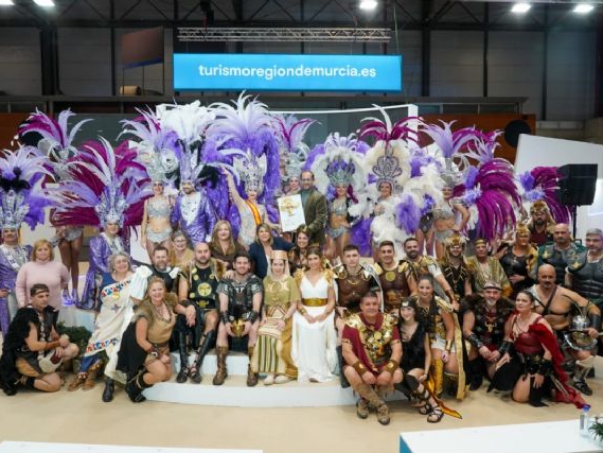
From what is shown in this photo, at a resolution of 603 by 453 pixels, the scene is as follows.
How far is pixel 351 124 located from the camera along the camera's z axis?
9.57 meters

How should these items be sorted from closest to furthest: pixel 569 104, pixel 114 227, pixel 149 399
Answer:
1. pixel 149 399
2. pixel 114 227
3. pixel 569 104

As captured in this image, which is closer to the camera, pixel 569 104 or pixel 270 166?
pixel 270 166

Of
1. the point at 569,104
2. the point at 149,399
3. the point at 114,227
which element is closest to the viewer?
the point at 149,399

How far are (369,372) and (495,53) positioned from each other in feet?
49.6

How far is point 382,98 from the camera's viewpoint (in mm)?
13912

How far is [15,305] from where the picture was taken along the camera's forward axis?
549 cm

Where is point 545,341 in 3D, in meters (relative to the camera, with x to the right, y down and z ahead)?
(1.83, 0.86, 4.34)

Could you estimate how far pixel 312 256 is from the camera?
474 centimetres

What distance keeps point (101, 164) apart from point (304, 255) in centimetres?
223

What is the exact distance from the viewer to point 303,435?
389 centimetres

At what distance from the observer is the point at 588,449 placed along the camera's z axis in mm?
3046

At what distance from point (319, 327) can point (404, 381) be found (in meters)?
0.76

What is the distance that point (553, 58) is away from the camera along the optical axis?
55.6 feet

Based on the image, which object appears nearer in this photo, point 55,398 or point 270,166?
point 55,398

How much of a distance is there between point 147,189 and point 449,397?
11.8ft

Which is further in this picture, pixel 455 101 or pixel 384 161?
pixel 455 101

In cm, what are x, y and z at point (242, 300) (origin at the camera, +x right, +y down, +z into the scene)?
(-48, 60, 472)

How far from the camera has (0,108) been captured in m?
14.4

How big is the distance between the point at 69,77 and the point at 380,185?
529 inches

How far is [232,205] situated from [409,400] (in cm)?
274

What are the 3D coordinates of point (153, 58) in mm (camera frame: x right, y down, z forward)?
(-3472, -3919, 13550)

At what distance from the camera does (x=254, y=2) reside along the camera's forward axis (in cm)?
1644
